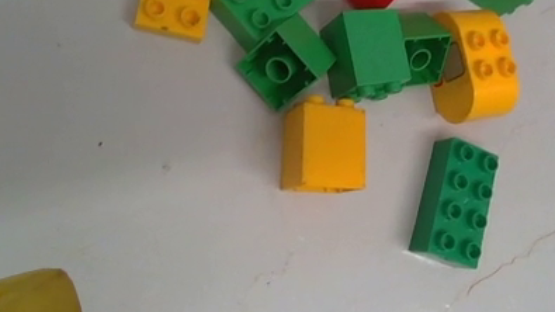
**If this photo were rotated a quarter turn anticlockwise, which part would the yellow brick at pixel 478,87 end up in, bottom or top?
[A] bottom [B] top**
B

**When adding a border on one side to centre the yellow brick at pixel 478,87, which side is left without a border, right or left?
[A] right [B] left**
B

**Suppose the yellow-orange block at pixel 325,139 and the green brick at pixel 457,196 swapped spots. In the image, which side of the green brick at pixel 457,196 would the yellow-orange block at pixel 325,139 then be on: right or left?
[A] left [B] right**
B

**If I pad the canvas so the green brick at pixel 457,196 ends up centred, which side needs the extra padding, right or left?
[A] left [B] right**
B

